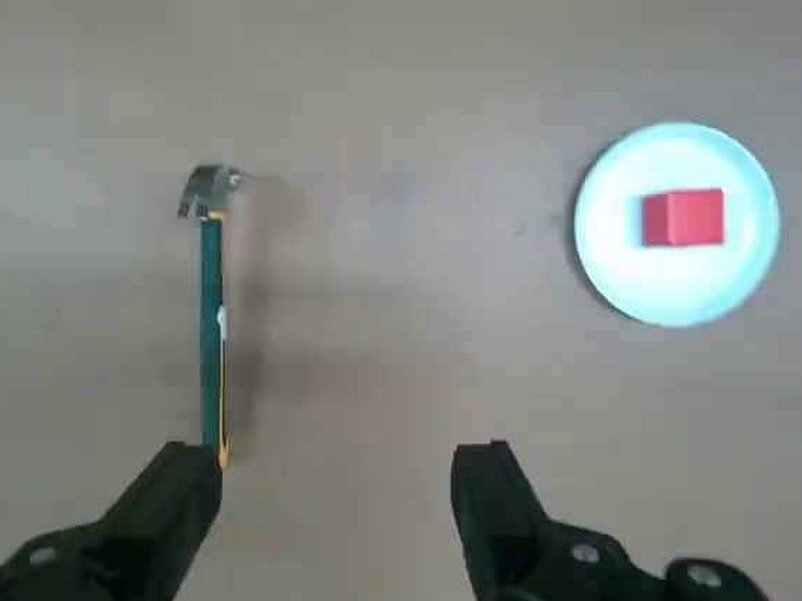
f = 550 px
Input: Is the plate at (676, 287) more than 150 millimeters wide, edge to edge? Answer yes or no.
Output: yes
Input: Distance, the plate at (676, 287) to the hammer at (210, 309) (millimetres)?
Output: about 434 millimeters
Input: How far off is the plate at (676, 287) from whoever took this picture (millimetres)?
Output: about 519 millimeters
